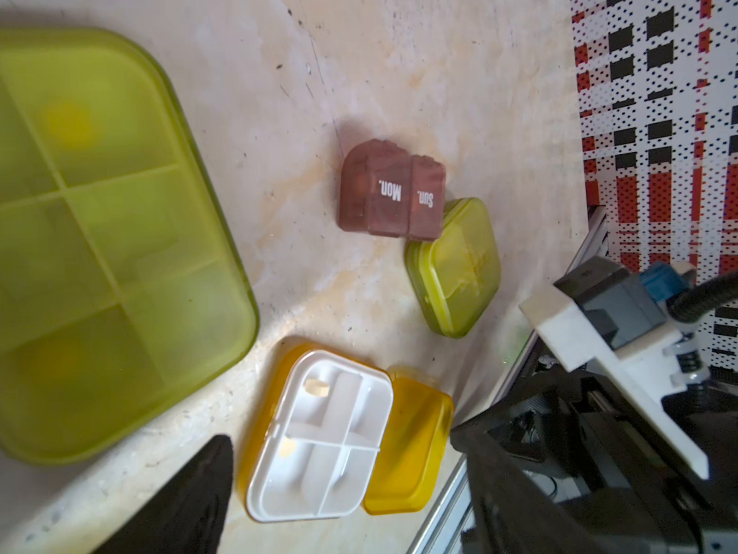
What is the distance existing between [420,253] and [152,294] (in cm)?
13.5

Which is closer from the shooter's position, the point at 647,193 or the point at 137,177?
the point at 137,177

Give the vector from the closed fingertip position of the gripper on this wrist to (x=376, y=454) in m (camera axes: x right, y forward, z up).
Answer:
(0.010, 0.071, -0.039)

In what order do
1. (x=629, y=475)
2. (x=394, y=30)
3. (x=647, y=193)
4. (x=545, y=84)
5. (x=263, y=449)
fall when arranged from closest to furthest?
(x=263, y=449)
(x=629, y=475)
(x=394, y=30)
(x=545, y=84)
(x=647, y=193)

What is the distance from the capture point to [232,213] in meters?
0.118

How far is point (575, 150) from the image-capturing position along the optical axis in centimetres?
38.1

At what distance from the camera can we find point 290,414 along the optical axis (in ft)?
0.437

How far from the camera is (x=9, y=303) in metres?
0.065

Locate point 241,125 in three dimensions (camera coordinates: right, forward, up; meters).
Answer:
(-0.050, 0.118, 0.056)

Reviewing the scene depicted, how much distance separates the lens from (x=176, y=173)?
8.6cm

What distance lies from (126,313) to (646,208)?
23.77 inches

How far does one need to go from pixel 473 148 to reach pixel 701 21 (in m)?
0.333

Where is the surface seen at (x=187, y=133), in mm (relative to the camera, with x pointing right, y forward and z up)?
(-55, 89, 40)

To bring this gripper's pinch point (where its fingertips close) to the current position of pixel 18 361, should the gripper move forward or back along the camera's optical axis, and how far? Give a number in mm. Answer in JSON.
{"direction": "back", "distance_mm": 28}

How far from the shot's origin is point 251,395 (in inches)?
5.10

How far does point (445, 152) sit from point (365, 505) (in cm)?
20.7

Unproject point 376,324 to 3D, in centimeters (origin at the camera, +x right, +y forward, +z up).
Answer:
(0.3, 17.8, -2.5)

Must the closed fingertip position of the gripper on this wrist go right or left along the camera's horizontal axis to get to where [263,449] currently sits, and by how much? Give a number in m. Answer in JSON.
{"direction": "left", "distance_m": 0.037}

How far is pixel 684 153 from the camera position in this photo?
412 mm

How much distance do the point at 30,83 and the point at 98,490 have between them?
0.368ft

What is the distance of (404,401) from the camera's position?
0.199m

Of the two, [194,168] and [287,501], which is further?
[287,501]

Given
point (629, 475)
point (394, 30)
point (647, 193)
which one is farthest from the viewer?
point (647, 193)

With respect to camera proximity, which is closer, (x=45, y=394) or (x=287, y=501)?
(x=45, y=394)

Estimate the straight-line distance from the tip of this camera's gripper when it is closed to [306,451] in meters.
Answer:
0.067

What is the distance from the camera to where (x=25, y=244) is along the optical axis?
0.215 ft

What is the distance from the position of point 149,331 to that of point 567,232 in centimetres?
42.9
